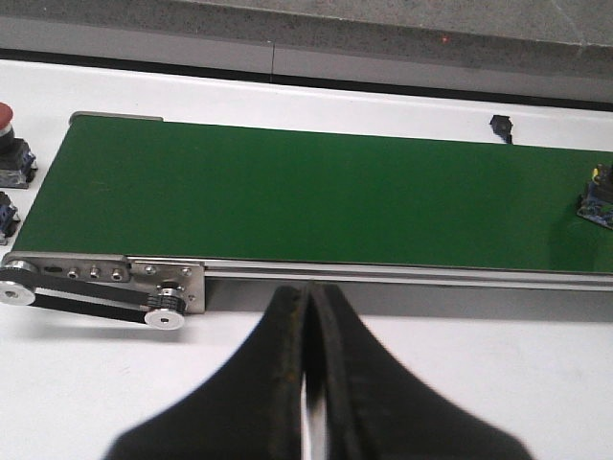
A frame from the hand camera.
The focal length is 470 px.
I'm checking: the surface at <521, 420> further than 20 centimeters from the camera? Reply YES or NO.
YES
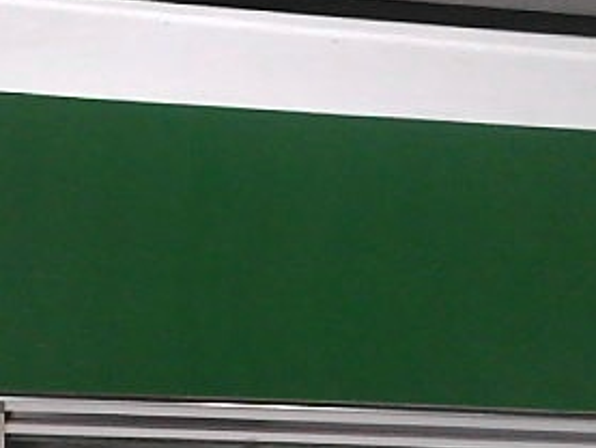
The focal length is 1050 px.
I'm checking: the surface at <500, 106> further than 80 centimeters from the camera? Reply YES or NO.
NO
